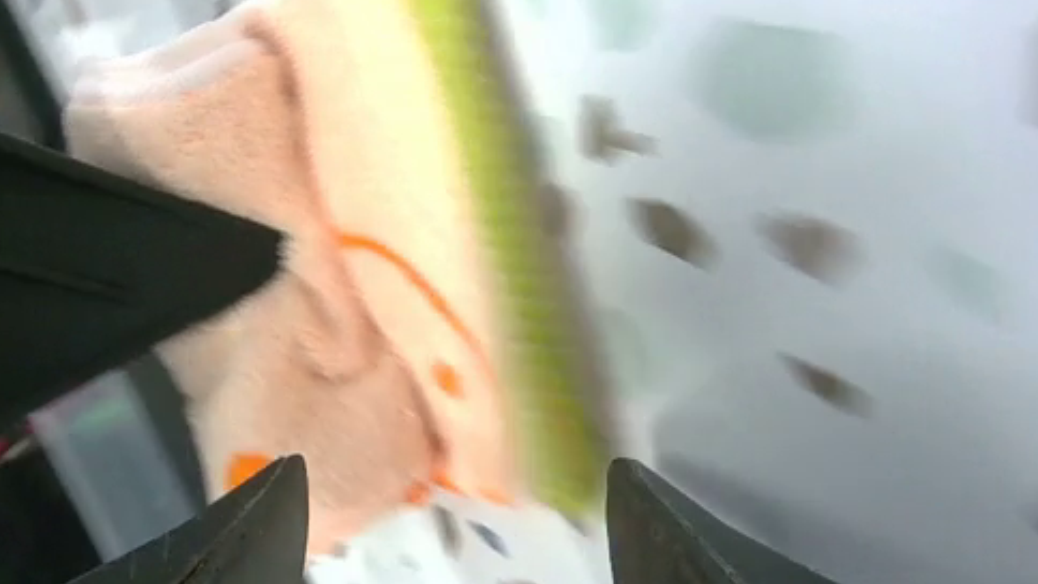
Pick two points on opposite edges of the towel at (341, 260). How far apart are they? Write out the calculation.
Real size ≈ 11.8 cm
Opposite edges: (240, 8), (432, 486)
Size in the image = √((432 − 240)² + (486 − 8)²) = 515 px
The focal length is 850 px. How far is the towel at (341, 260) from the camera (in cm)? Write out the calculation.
Distance from the camera = focal length × real size ÷ size in the image = 850 × 11.8 ÷ 515 = 19.5 cm
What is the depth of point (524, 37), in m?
0.137
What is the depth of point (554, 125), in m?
0.140
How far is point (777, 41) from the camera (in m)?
0.104
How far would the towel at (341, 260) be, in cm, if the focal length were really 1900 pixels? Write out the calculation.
Distance from the camera = focal length × real size ÷ size in the image = 1900 × 11.8 ÷ 515 = 43.5 cm
